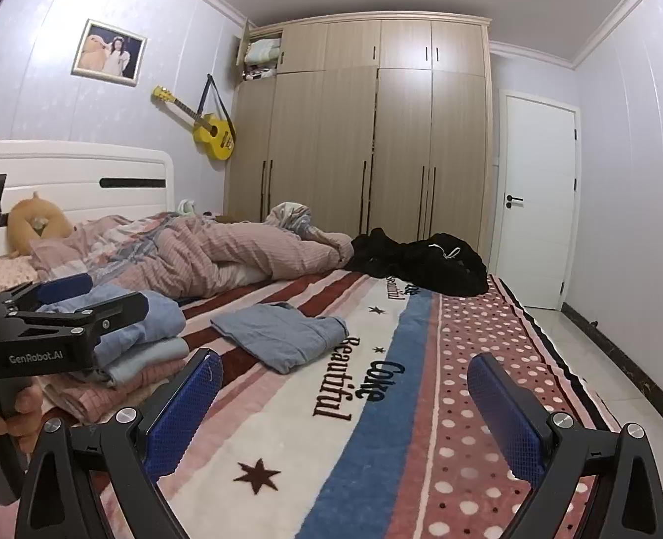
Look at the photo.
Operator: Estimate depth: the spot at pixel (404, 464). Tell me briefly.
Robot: Estimated at 297 millimetres.
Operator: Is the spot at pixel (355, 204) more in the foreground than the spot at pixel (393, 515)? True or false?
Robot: false
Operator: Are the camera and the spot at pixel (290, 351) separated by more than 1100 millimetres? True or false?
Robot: false
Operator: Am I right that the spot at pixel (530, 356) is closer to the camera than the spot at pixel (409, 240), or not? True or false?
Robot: true
